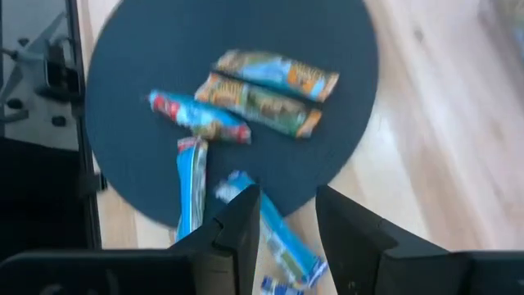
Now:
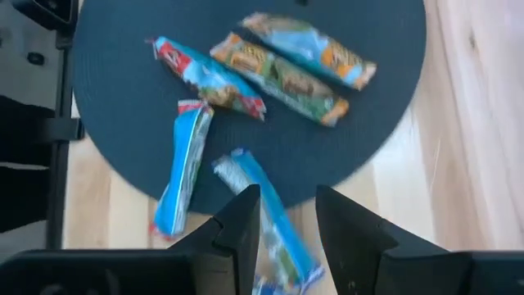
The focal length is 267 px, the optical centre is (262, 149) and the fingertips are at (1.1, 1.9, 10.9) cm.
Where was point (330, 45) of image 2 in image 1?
[293, 68]
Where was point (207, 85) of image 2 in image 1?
[197, 123]
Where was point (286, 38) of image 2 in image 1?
[255, 69]
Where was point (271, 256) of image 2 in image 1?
[277, 260]
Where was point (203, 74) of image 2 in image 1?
[192, 115]
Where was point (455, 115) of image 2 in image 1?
[418, 103]
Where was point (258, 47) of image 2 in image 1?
[234, 82]
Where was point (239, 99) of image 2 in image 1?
[225, 130]
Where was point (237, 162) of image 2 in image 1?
[234, 184]
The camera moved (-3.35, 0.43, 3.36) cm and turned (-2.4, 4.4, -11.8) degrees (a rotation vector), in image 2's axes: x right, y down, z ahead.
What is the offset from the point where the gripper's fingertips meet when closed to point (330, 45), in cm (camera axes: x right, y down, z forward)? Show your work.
Same point in image 1: (293, 68)
Lens distortion: small
Without the rotation = (293, 68) rotated by (2.4, -4.4, 11.8) degrees = (290, 62)
Disparity in x = 290 − 330 = -40 px
Pixels from centre = 290 − 262 = 28 px
Depth = (focal length × move right − pixels from centre × move ahead) ÷ disparity = (267 × (-3.35) − 28 × 3.36) ÷ (-40) = (-894.45 − 94.08) ÷ (-40) = -988.53 ÷ (-40) = 24.7 cm
Right of the camera = (x − centre x) × depth ÷ focal length = (330 − 262) × 24.7 ÷ 267 = 6.3 cm
Down from the camera = (y − centre y) × depth ÷ focal length = (45 − 149) × 24.7 ÷ 267 = -9.6 cm
From the fingertips = (right, down, depth) − fingertips = (6.3, -9.6, 24.7) − (1.1, 1.9, 10.9) = (5.2, -11.5, 13.8) cm
Between the fingers? no
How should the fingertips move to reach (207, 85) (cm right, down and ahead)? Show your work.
Same point in image 1: (197, 123)
Lens distortion: small
Without the rotation = (197, 123) rotated by (2.4, -4.4, 11.8) degrees = (183, 96)
Disparity in x = 183 − 207 = -24 px
Pixels from centre = 183 − 262 = -79 px
Depth = (focal length × move right − pixels from centre × move ahead) ÷ disparity = (267 × (-3.35) − (-79) × 3.36) ÷ (-24) = (-894.45 − (-265.44)) ÷ (-24) = -629.01 ÷ (-24) = 26.2 cm
Right of the camera = (x − centre x) × depth ÷ focal length = (207 − 262) × 26.2 ÷ 267 = -5.4 cm
Down from the camera = (y − centre y) × depth ÷ focal length = (85 − 149) × 26.2 ÷ 267 = -6.3 cm
From the fingertips = (right, down, depth) − fingertips = (-5.4, -6.3, 26.2) − (1.1, 1.9, 10.9) = (-6.5, -8.2, 15.3) cm
Between the fingers? no
